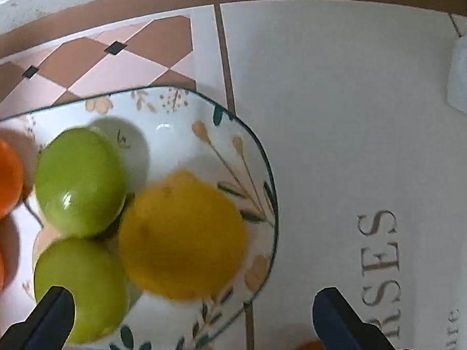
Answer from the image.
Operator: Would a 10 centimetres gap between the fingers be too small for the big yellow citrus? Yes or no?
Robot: No.
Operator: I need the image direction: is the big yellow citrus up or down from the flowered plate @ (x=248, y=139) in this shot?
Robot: Down.
